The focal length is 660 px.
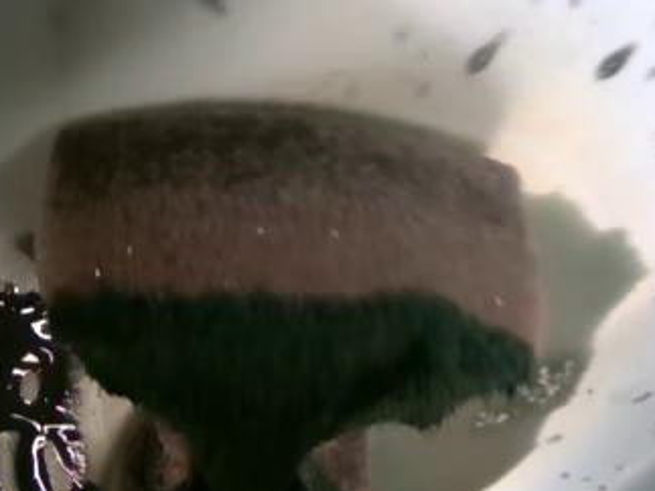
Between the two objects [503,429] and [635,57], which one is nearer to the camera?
[635,57]

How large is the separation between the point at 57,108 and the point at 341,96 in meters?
0.03

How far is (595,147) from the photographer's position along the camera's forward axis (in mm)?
94

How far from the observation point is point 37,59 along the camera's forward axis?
2.61 inches

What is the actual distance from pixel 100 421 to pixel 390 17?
2.78 inches

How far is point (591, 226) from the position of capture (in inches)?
4.07

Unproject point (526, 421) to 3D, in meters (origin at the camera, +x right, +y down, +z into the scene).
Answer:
(0.038, 0.034, 0.131)

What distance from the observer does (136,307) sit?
0.236 feet

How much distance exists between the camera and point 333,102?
7.9 cm

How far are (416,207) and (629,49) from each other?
33 millimetres

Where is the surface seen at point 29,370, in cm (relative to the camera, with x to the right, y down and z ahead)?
(-4.3, 1.8, 9.0)

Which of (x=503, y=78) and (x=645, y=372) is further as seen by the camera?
(x=645, y=372)

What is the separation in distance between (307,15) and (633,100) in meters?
0.05

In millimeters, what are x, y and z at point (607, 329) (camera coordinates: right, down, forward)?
(48, 15, 119)

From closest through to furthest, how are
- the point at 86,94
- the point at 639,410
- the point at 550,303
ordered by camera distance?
the point at 86,94 < the point at 550,303 < the point at 639,410

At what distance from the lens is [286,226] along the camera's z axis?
75 millimetres

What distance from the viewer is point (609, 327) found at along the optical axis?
0.12 metres

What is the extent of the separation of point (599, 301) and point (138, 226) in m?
0.08

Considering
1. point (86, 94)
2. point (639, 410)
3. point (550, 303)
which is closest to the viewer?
point (86, 94)

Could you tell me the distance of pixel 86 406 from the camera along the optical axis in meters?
0.10

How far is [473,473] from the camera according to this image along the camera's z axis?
13.8 cm

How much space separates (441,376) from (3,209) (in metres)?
0.06

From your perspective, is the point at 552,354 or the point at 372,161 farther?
the point at 552,354
